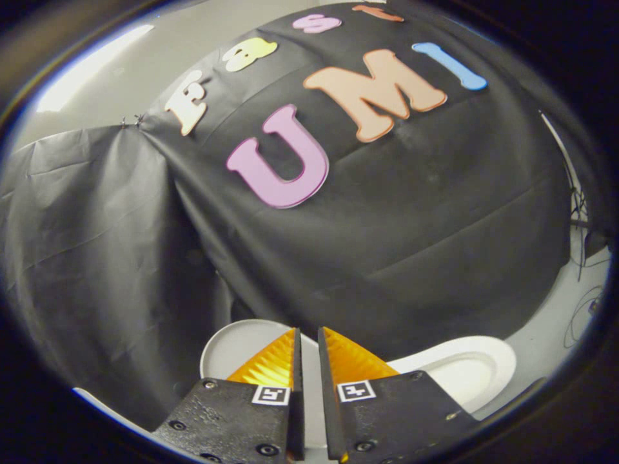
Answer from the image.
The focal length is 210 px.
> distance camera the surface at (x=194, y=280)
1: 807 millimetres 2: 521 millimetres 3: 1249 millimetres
2: 521 millimetres
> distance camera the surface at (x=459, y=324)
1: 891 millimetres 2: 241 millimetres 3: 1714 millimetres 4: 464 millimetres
4: 464 millimetres
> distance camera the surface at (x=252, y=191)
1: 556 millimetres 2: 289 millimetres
1: 556 millimetres
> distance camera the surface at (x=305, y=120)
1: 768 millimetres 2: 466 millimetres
2: 466 millimetres
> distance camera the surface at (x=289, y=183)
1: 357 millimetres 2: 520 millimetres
2: 520 millimetres
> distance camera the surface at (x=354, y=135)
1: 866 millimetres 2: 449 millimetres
2: 449 millimetres
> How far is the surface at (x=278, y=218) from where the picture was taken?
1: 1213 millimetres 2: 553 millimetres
2: 553 millimetres
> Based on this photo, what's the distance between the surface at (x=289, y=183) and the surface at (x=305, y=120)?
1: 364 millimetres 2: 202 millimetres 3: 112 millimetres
2: 202 millimetres
